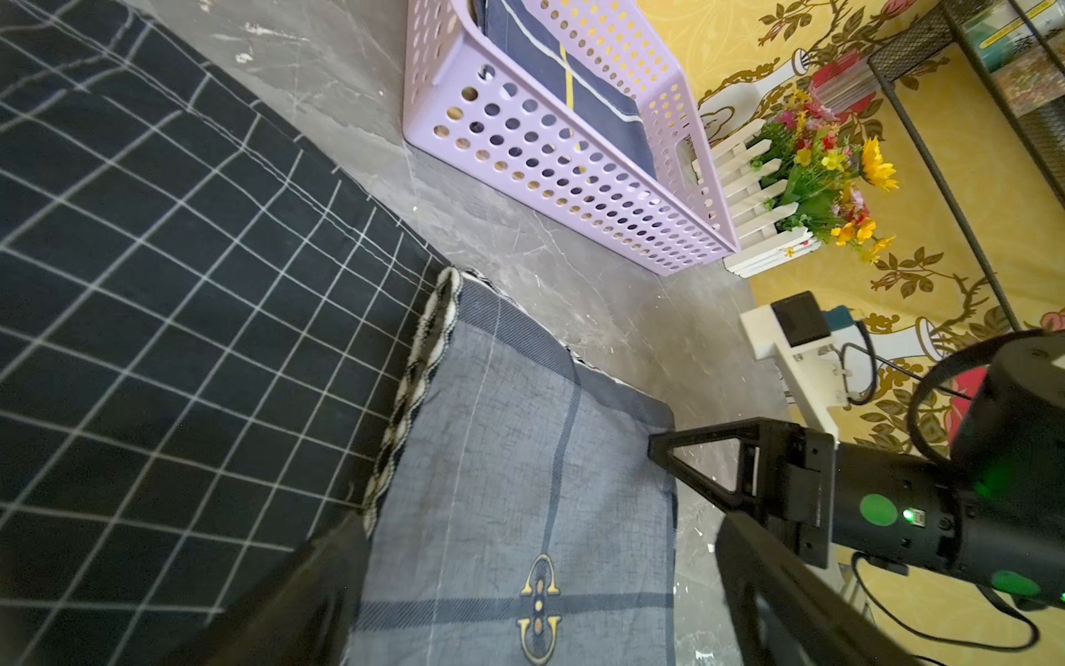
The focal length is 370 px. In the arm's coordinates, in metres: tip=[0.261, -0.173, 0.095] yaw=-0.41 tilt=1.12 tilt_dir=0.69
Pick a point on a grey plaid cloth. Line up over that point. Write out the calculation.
Grey plaid cloth: pixel (523, 528)
Spot straight below the gripper: (399, 530)
Offset right in the picture ≈ 0.067 m
Offset up in the picture ≈ 0.000 m
Picture right, in the arm's axes = (cos(yaw), sin(yaw)) = (cos(-0.41), sin(-0.41)) = (0.917, -0.399)
Picture up, in the arm's axes = (-sin(yaw), cos(yaw)) = (0.399, 0.917)
Move = offset right * picture right + offset up * picture up = 0.067 * (0.917, -0.399) + 0.000 * (0.399, 0.917) = (0.061, -0.027) m
Goal = tip + move = (0.261, -0.173) + (0.061, -0.027) = (0.322, -0.200) m
Distance to move = sqrt(0.061^2 + (-0.027)^2) = 0.067 m
Lined up already (within 0.02 m)? 0.067 >= 0.02, so no
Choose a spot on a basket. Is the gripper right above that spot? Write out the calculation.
Basket: pixel (482, 116)
Spot straight below the gripper: (399, 530)
Offset right in the picture ≈ 0.001 m
Offset up in the picture ≈ 0.194 m
Picture right, in the arm's axes = (cos(yaw), sin(yaw)) = (cos(-0.41), sin(-0.41)) = (0.917, -0.399)
Picture up, in the arm's axes = (-sin(yaw), cos(yaw)) = (0.399, 0.917)
Move = offset right * picture right + offset up * picture up = 0.001 * (0.917, -0.399) + 0.194 * (0.399, 0.917) = (0.078, 0.177) m
Goal = tip + move = (0.261, -0.173) + (0.078, 0.177) = (0.339, 0.004) m
Distance to move = sqrt(0.078^2 + 0.177^2) = 0.193 m
Lined up (within 0.02 m)? 0.193 >= 0.02, so no
